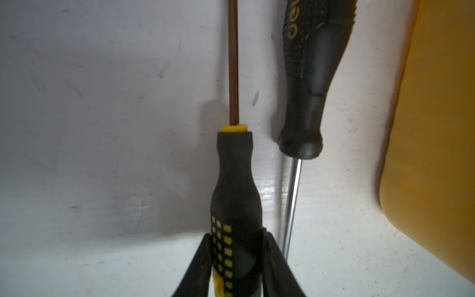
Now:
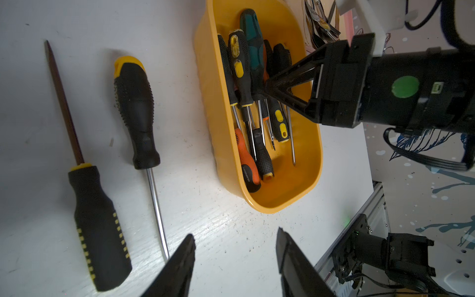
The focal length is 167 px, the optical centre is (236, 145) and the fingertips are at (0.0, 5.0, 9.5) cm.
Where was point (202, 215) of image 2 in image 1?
[333, 236]
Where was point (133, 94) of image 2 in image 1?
[333, 8]
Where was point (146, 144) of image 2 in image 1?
[312, 119]
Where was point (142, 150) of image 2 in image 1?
[302, 128]
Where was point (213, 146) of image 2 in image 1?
[391, 139]
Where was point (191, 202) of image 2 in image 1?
[327, 214]
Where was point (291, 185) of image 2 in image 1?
out of view
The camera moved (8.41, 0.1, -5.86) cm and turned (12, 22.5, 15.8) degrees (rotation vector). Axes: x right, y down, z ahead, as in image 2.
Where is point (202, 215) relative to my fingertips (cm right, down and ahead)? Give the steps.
Match in image 1: (333, 236)
Lens distortion: small
Corrected for the turn = (333, 236) rotated by (-12, -22.5, -15.8) degrees = (289, 246)
Shift in x = 289 - 202 = 87 px
Pixels from centre = 289 - 236 = 53 px
Depth = (focal length * move right - pixels from centre * move ahead) / shift = (167 * 8.41 - 53 * (-5.86)) / 87 = (1404.47 - (-310.58)) / 87 = 1715.05 / 87 = 19.7 cm
Right of the camera ~ -4.0 cm
Down from the camera ~ 7.8 cm
From the fingertips = (right, down, depth) - fingertips = (-4.0, 7.8, 19.7) - (0.0, 5.0, 9.5) = (-4.0, 2.8, 10.2) cm
Would closing now pinch that exact spot? no
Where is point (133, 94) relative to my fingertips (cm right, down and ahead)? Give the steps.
Match in image 1: (333, 8)
Lens distortion: small
Corrected for the turn = (333, 8) rotated by (-12, -22.5, -15.8) degrees = (225, 59)
Shift in x = 225 - 133 = 92 px
Pixels from centre = 225 - 236 = -11 px
Depth = (focal length * move right - pixels from centre * move ahead) / shift = (167 * 8.41 - (-11) * (-5.86)) / 92 = (1404.47 - 64.46) / 92 = 1340.01 / 92 = 14.6 cm
Right of the camera ~ -9.0 cm
Down from the camera ~ -4.2 cm
From the fingertips = (right, down, depth) - fingertips = (-9.0, -4.2, 14.6) - (0.0, 5.0, 9.5) = (-9.0, -9.2, 5.1) cm
Would closing now pinch that exact spot? no
